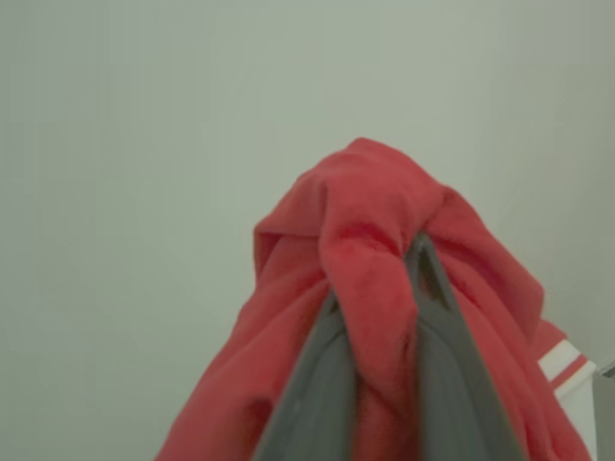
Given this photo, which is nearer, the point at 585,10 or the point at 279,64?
the point at 279,64

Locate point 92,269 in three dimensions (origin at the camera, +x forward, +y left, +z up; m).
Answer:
(0.421, 0.191, -0.036)

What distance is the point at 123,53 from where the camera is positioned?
0.396m

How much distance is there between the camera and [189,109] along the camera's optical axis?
43.1 cm

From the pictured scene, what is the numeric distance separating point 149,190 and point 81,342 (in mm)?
153

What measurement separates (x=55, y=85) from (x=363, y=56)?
1.006 ft

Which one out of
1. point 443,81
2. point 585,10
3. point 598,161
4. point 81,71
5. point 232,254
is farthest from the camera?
point 598,161

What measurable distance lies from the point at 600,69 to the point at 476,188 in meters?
0.358

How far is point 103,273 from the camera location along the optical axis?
426 mm

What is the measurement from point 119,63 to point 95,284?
0.645 feet

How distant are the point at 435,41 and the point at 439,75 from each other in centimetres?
4.4

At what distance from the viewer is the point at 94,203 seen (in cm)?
41.1

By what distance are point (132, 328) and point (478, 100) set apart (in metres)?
0.531

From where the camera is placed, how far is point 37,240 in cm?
39.6

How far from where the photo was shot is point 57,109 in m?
0.384

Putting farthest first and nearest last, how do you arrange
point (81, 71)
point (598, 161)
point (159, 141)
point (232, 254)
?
point (598, 161)
point (232, 254)
point (159, 141)
point (81, 71)

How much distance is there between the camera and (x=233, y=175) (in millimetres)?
465

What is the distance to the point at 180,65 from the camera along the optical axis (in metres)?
0.419

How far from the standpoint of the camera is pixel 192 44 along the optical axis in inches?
16.54

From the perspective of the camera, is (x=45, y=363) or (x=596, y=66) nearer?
(x=45, y=363)

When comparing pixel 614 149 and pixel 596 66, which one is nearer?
pixel 596 66

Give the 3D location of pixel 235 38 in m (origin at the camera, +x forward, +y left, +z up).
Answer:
(0.435, 0.068, 0.187)

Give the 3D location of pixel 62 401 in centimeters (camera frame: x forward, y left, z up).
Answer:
(43.2, 22.5, -15.9)
